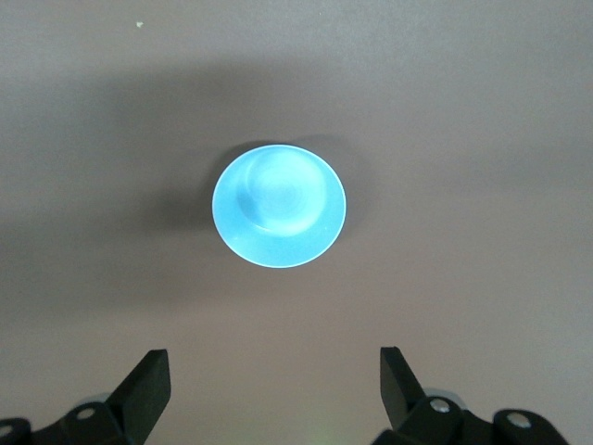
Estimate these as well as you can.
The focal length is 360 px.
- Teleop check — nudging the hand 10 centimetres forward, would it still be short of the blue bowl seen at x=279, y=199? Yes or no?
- yes
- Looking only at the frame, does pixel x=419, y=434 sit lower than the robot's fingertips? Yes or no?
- yes
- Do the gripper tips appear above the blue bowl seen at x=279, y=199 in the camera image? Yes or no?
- no
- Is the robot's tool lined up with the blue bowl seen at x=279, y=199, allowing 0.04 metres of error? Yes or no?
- no
